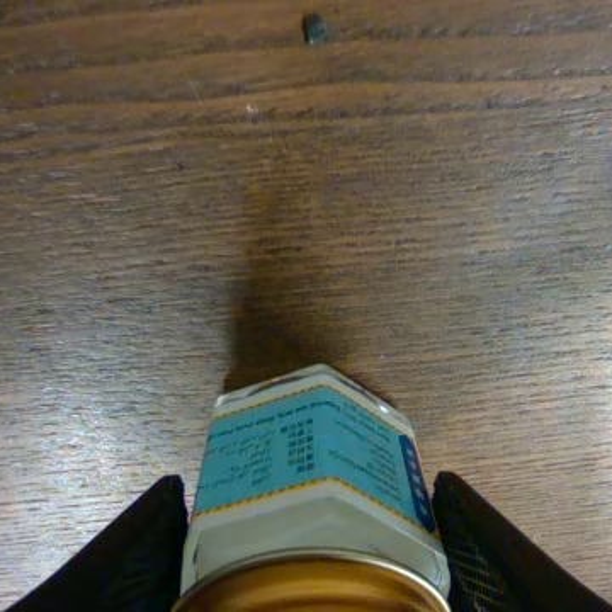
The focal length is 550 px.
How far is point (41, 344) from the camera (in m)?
0.107
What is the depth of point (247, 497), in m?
0.075
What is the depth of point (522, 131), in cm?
9.0
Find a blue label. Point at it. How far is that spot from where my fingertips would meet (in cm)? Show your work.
Where the fingertips would meet: at (309, 502), depth ≈ 9.5 cm
Blue label: at (291, 442), depth ≈ 8.3 cm
Ahead = object depth - fingertip depth = 8.3 - 9.5 = -1.2 cm
Right of the fingertips ≈ -0.3 cm
Down from the fingertips ≈ -1.3 cm
Distance = √(ahead² + right² + down²) = √((-1.2)² + (-0.3)² + (-1.3)²) = 1.8 cm
